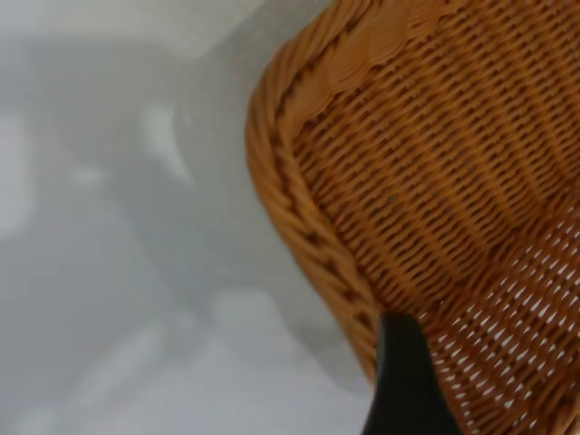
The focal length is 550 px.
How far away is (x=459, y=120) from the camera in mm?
283

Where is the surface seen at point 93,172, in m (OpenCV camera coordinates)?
(-0.087, -0.022, 0.240)

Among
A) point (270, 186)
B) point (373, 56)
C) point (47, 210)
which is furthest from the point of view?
point (373, 56)

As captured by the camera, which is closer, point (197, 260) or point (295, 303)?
point (197, 260)

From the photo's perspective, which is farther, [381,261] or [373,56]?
[381,261]

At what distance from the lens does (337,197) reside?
266 mm

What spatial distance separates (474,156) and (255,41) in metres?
0.126

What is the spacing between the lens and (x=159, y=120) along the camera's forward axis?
24.8 cm

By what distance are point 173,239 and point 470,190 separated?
6.07 inches

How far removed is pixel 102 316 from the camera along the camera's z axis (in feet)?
0.817

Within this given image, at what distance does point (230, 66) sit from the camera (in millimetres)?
256

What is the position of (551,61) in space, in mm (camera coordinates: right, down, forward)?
(136, -87, 299)

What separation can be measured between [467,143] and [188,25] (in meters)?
0.149

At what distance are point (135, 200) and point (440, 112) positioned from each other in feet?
0.505

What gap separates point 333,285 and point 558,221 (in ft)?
0.608

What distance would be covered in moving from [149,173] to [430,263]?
148 mm

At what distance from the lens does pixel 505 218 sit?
0.998 ft

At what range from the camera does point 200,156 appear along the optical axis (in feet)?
0.839

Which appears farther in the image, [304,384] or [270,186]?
[304,384]

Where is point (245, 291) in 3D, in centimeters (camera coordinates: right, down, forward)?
(-2.5, 3.3, 27.1)

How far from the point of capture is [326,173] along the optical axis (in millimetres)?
263

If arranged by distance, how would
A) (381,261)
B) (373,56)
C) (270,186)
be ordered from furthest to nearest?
1. (381,261)
2. (373,56)
3. (270,186)

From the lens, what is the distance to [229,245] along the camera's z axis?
0.266 meters
